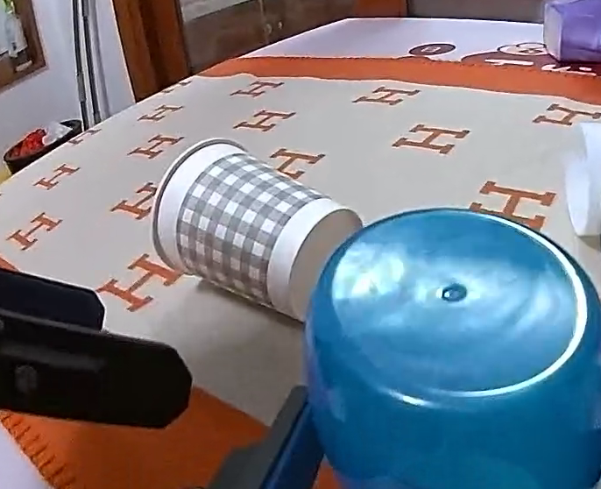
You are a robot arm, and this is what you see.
**How far does the camera sit from the surface at 185,60? Reply in plain English.**
The estimated depth of the surface at 185,60 from the camera is 133.6 cm.

**How far does the camera sit from the surface at 118,65? Reply in plain English.**
The estimated depth of the surface at 118,65 from the camera is 143.5 cm.

**How far does the camera sit from the surface at 540,12? Reply in plain English.**
The estimated depth of the surface at 540,12 from the camera is 71.9 cm.

**How far does the camera sit from the surface at 339,88? Reply in plain English.**
The estimated depth of the surface at 339,88 from the camera is 52.9 cm.

